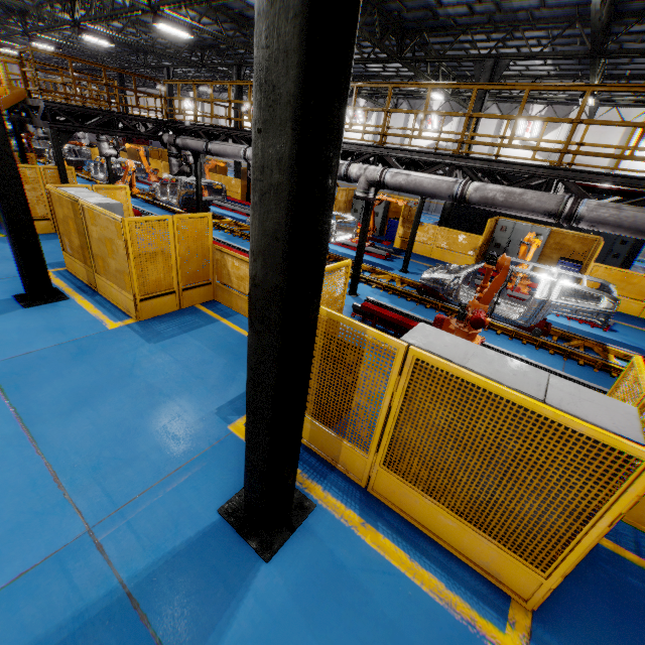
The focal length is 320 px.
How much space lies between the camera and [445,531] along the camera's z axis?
3.70 metres

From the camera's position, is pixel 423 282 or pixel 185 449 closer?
pixel 185 449

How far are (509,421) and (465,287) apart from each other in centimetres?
873

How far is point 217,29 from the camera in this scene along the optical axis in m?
18.3

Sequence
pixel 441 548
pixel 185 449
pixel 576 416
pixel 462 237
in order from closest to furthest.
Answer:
1. pixel 576 416
2. pixel 441 548
3. pixel 185 449
4. pixel 462 237

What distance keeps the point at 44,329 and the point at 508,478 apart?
8.30 meters

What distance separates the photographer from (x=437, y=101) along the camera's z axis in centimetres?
2777

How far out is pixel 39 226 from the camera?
11.5 metres

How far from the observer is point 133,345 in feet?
21.1

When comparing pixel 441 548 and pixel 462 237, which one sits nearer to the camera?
pixel 441 548

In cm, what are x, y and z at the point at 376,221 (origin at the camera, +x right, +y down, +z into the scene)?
(307, -577, 1836)

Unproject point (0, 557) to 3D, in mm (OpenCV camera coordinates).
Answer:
(-3130, 2287, 3135)

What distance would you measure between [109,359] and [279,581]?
4.82 metres

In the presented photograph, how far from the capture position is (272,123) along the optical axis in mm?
1896

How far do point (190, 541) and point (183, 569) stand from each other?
10.4 inches

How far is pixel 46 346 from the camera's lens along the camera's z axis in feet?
19.9

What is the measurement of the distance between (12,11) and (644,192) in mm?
33264

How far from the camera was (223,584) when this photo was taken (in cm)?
318

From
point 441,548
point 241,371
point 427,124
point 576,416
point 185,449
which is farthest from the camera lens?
point 427,124

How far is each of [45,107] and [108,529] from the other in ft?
42.9

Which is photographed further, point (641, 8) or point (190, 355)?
point (641, 8)

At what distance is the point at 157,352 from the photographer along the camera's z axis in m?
6.33

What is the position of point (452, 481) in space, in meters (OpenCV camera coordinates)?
(1.39, 1.70, 3.45)
